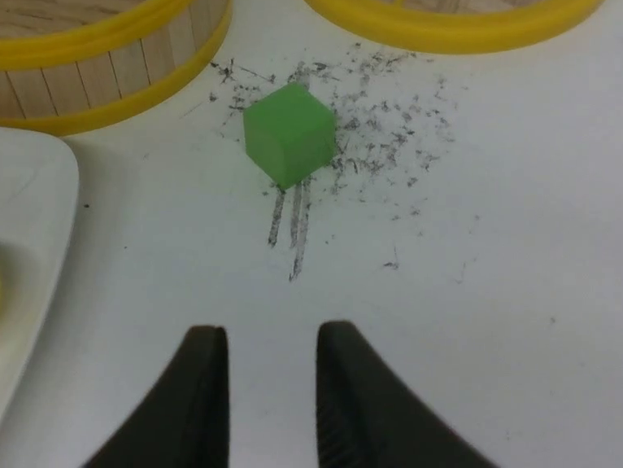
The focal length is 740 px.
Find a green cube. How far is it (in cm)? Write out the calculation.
Location: (287, 123)
Opposite edges: (251, 158), (329, 109)
Span in the image = √((329 - 251)² + (158 - 109)²) = 92 px
Physical span ≈ 4.9 cm
Depth = focal length · physical span / span in the image = 740 · 4.9 / 92 = 39.4 cm
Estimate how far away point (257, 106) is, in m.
0.38
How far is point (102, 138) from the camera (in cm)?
41.4
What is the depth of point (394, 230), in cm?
36.2
